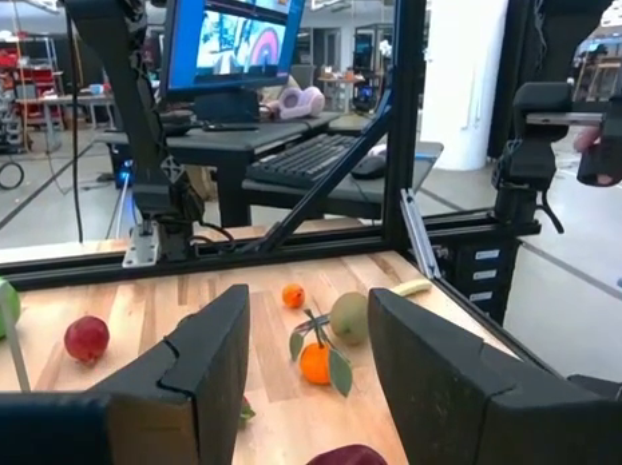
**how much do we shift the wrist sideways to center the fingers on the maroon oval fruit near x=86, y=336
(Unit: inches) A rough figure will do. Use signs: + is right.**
-8

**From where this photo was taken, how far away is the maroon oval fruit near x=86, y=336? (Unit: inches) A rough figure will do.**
19

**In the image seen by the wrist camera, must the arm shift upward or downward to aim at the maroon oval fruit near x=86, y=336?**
down

